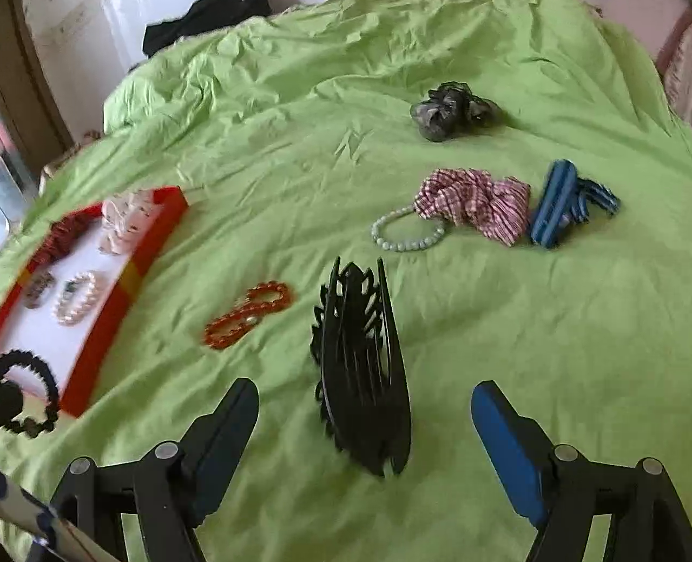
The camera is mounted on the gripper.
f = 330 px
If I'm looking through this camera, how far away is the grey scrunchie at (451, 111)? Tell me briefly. Maybe 12.8 inches.
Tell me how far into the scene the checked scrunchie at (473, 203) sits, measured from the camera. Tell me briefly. Roughly 9.1 inches.
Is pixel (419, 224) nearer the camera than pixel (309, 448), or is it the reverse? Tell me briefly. Pixel (309, 448) is in front.
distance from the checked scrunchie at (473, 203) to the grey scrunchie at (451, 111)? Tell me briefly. Roughly 6.5 inches.
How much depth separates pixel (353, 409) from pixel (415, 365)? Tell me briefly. Around 1.7 inches deeper.
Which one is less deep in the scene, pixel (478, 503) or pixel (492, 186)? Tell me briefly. Pixel (478, 503).
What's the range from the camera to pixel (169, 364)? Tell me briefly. The depth is 8.2 inches.
